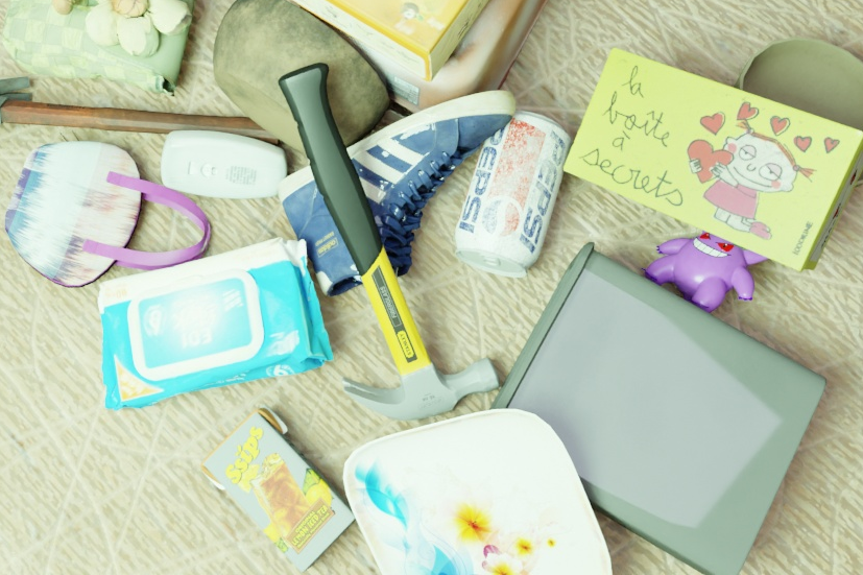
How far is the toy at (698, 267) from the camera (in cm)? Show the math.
Opposite edges: (657, 250), (754, 290)
Actual size ≈ 9.3 cm
Apparent size = √((754 - 657)² + (290 - 250)²) = 105 px
Focal length ≈ 960 px
Depth = focal length × actual size / apparent size = 960 × 9.3 / 105 = 85.0 cm
